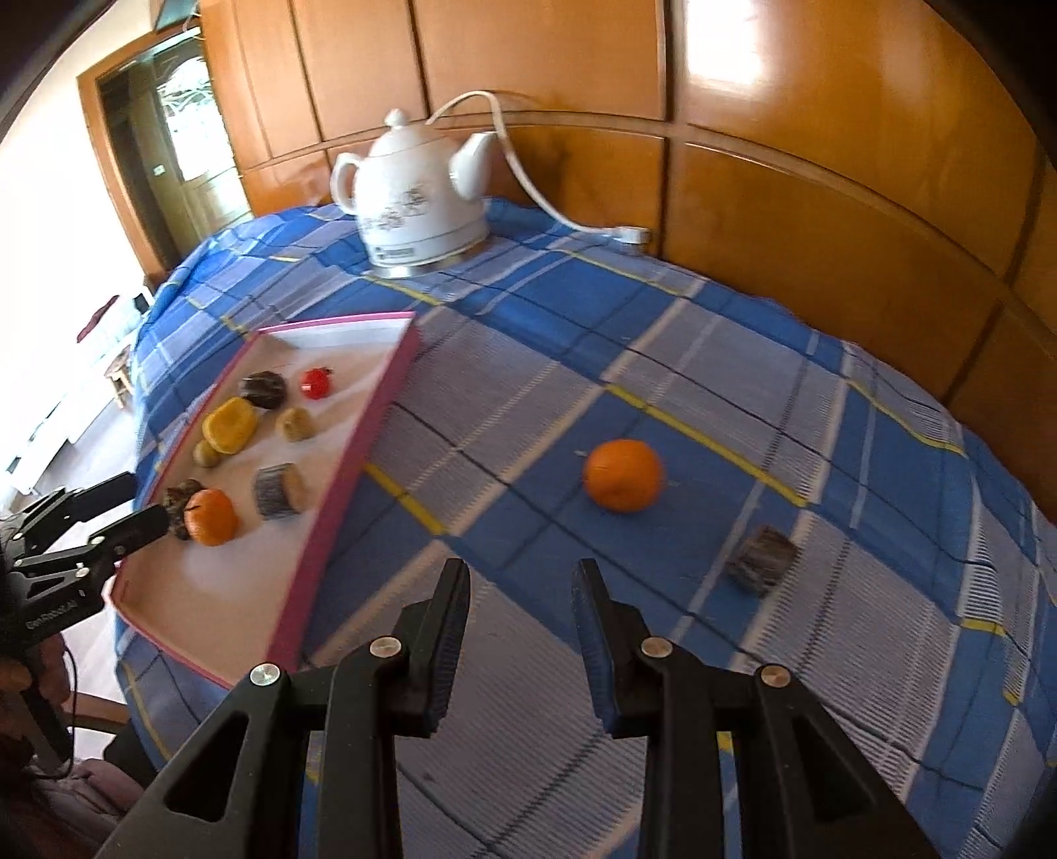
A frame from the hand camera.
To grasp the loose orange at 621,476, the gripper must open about 4.5 centimetres.
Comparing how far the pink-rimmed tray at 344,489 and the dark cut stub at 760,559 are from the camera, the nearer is the dark cut stub.
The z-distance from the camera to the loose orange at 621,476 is 20.6 centimetres.
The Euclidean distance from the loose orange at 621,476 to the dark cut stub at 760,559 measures 8.5 centimetres.
